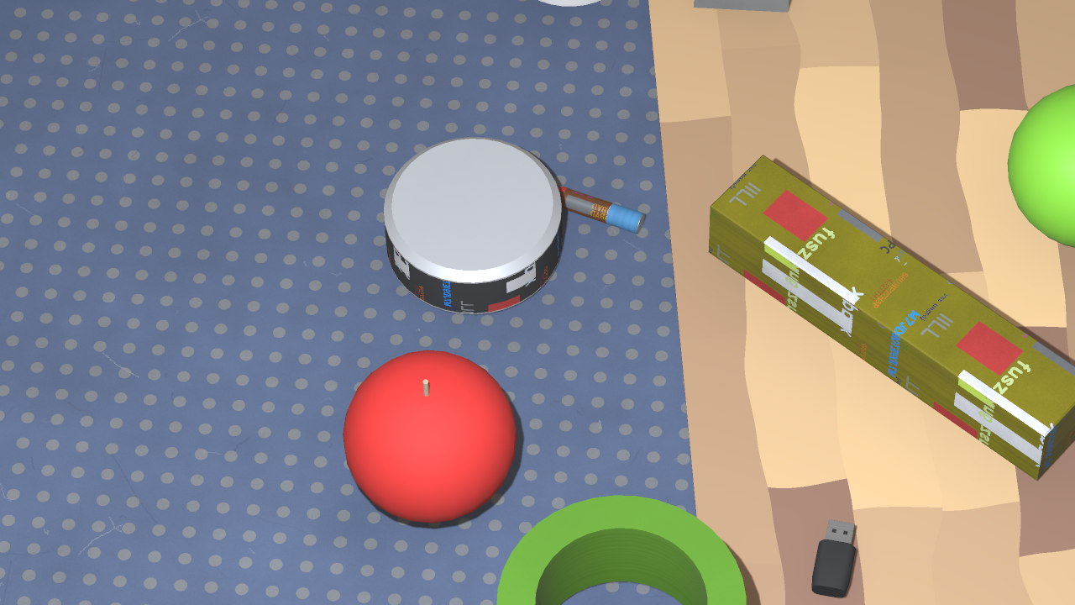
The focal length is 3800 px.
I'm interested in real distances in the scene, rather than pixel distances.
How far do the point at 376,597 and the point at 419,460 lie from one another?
7.4 cm

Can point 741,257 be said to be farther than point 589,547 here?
Yes

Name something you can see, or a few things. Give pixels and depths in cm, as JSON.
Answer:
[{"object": "USB stick", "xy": [834, 560], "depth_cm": 172.7}, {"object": "can", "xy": [473, 225], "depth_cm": 180.5}]

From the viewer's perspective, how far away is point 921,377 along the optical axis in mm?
1769

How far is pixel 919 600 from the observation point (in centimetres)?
172.6

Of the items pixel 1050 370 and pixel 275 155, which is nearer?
pixel 1050 370

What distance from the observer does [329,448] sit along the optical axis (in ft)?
5.84

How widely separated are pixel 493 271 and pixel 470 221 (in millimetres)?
30

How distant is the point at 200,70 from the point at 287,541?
0.911 ft

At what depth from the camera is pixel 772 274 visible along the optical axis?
1803 millimetres

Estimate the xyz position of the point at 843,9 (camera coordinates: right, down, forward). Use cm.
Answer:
(15.4, -14.7, 191.4)

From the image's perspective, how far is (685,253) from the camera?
183.4 cm

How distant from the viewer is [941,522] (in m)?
1.75

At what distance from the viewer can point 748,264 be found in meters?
1.81

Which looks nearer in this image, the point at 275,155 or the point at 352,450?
the point at 352,450

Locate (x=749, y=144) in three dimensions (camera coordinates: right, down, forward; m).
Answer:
(0.104, -0.078, 1.869)

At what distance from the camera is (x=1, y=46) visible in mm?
1914

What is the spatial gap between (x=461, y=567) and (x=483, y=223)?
17.1 cm
